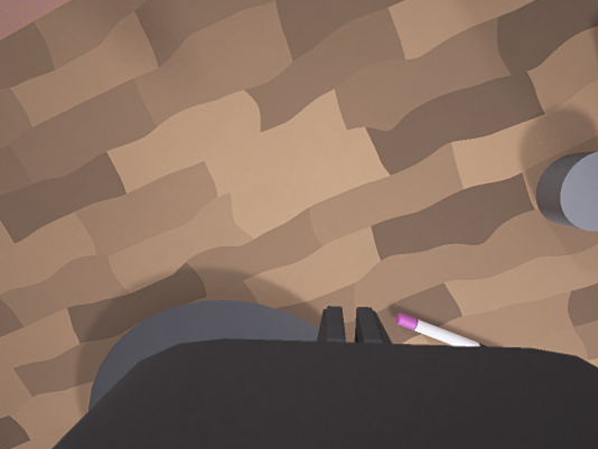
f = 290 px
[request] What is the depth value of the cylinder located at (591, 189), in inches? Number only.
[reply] 6.3
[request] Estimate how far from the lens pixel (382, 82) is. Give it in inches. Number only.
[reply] 7.4
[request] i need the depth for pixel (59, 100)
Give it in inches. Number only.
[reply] 8.5
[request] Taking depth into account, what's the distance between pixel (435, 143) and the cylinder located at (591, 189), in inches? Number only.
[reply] 3.7
